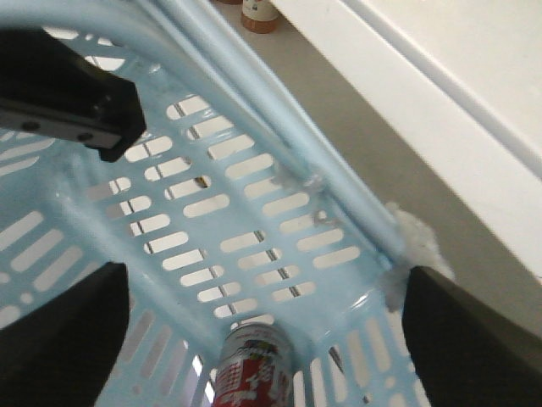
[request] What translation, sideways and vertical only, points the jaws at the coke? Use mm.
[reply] left by 14 millimetres / down by 153 millimetres
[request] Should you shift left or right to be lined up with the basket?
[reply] left
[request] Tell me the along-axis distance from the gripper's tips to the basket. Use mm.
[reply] 181 millimetres
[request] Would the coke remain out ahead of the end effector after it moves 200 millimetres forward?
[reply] nope
